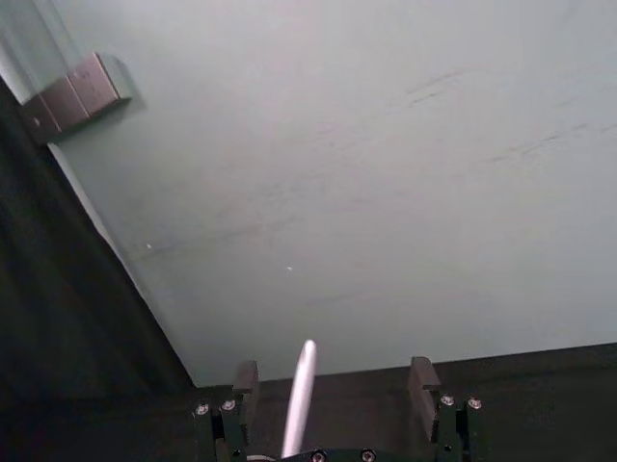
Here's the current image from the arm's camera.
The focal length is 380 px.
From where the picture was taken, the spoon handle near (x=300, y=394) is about 0.220 m away.
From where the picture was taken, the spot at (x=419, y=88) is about 0.603 m away.
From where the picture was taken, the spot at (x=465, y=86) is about 0.584 m away.
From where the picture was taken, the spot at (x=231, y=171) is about 0.755 m away.
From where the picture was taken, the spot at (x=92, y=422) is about 0.600 m away.
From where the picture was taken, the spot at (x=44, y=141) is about 0.815 m away.
